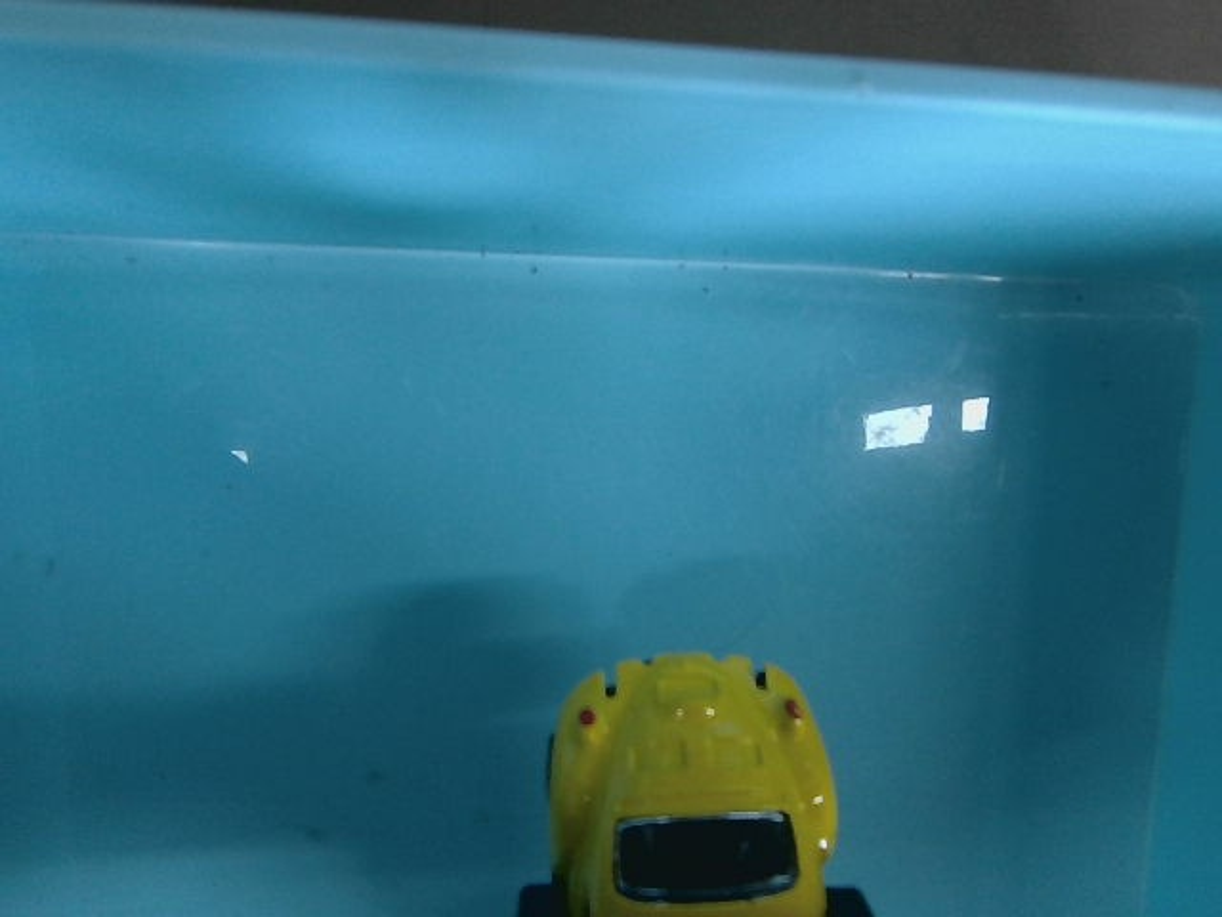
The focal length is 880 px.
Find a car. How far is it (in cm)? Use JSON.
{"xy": [690, 768], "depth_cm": 12.8}
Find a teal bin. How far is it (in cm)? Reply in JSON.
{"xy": [455, 371], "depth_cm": 19.0}
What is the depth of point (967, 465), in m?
0.209
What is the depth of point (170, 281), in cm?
18.0
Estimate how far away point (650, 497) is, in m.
0.199
